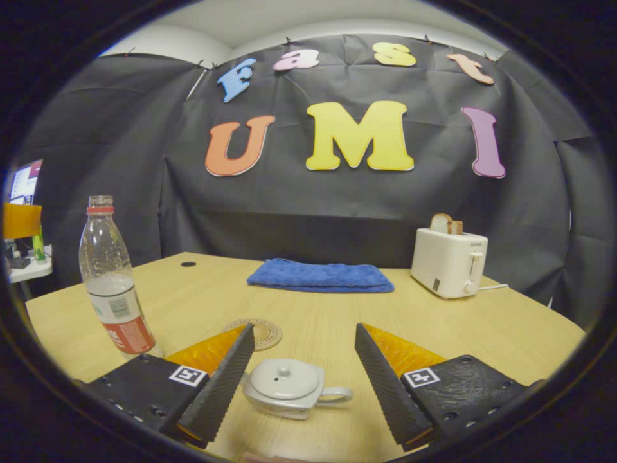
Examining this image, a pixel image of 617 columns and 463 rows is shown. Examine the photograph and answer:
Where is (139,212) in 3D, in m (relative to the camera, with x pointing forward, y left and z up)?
(0.743, 0.770, 0.124)

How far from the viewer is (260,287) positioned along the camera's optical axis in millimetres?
499

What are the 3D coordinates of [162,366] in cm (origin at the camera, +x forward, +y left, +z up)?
(5.7, 6.5, -6.6)

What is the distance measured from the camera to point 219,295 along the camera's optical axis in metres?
0.433

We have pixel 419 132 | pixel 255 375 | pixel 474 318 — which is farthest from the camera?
pixel 419 132

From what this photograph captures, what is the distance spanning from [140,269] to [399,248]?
89.6 centimetres

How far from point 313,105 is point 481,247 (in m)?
0.723

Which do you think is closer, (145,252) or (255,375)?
(255,375)

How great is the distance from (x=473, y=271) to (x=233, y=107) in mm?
1078

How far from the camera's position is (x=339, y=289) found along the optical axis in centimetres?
49.7

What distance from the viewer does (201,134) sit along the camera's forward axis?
793 mm

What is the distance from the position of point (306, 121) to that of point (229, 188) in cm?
40.3

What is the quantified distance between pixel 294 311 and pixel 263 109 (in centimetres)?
83.1

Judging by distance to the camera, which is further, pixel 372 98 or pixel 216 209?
pixel 216 209

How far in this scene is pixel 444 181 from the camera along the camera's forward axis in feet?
1.786

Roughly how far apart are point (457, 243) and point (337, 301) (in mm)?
300

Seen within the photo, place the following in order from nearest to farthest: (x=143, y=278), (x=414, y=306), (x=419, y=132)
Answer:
(x=414, y=306) < (x=143, y=278) < (x=419, y=132)

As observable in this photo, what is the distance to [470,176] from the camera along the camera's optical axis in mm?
506

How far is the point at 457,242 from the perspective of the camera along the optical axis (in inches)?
14.45

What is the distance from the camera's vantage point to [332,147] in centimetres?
65.6

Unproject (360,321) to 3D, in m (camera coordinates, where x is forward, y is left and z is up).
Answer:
(0.337, -0.095, -0.179)

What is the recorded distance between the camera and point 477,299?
0.359 m

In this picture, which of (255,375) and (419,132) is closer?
(255,375)
